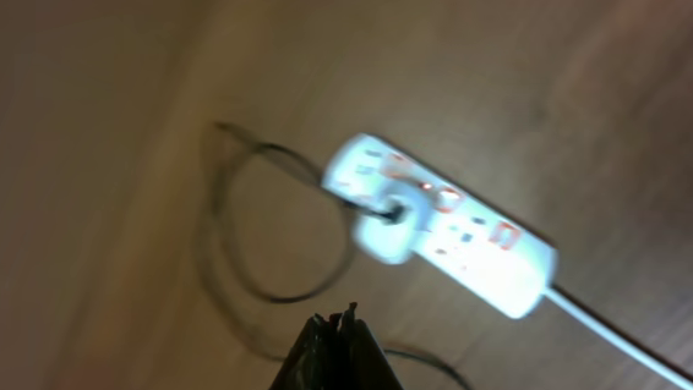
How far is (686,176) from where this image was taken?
0.962ft

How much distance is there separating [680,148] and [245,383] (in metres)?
0.493

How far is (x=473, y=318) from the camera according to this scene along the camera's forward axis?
363mm

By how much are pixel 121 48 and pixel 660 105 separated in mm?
500

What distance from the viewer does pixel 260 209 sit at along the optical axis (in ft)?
1.504

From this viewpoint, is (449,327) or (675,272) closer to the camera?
(675,272)

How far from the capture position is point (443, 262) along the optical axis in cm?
34.6

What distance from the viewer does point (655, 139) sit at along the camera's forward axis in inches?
11.83

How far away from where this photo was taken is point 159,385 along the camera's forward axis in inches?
21.56

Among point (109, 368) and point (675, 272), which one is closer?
point (675, 272)

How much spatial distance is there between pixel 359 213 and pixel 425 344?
14.2cm

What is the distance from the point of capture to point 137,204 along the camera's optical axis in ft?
1.802

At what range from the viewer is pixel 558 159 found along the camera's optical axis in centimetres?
32.8

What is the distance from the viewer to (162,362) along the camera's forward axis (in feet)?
1.781

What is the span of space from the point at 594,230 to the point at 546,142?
0.265 ft

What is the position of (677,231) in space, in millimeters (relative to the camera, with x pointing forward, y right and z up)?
(297, 250, -28)

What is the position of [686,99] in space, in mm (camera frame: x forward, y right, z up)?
(291, 252, 71)

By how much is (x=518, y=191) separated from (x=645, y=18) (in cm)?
16.0

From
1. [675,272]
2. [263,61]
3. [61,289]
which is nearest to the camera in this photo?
[675,272]

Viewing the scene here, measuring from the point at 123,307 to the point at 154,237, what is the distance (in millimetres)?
129

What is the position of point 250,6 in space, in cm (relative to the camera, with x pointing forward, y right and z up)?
(45.3, -11.0, 21.6)

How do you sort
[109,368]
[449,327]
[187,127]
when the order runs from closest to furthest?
[449,327] < [187,127] < [109,368]

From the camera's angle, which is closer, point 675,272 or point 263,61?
point 675,272
